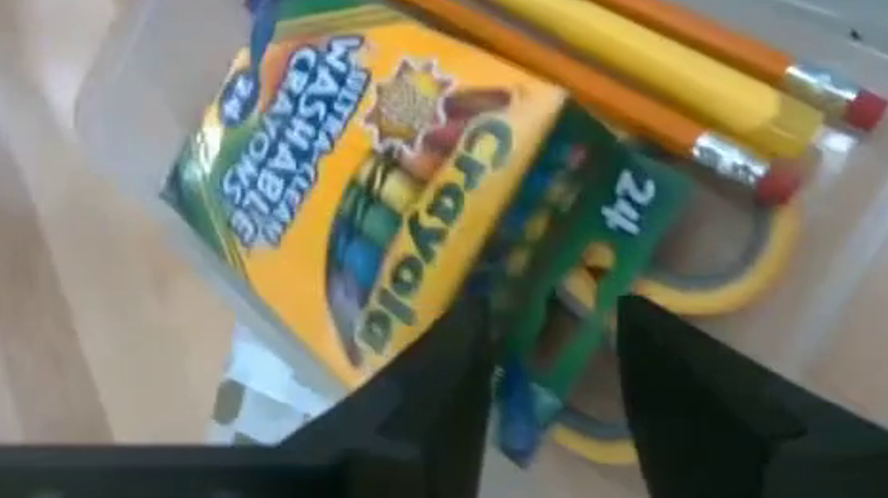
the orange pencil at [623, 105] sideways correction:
Right: 0.6 in
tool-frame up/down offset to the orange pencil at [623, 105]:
Up: 1.2 in
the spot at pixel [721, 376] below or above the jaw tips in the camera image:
Below
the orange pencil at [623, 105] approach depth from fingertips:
1.4 in
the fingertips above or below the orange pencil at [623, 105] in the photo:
Below
